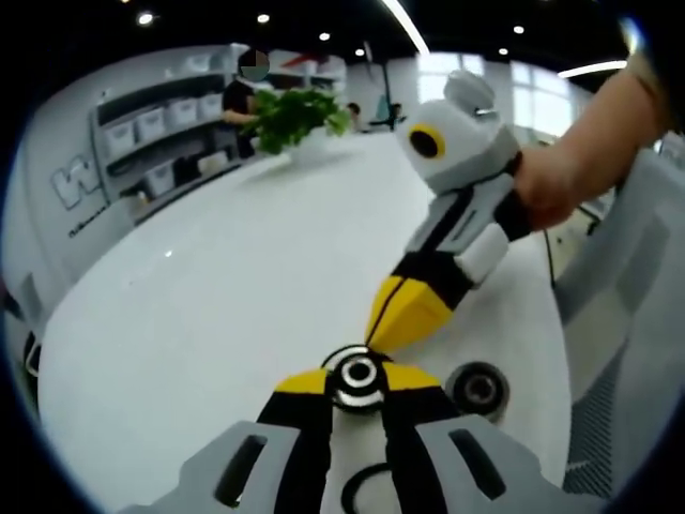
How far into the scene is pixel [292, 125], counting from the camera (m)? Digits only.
0.589
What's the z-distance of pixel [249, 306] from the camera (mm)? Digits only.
204
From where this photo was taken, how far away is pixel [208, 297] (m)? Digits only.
0.221
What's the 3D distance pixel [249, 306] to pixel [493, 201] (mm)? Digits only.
218
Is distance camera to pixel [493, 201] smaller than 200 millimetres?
Yes
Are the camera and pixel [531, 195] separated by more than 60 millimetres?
Yes
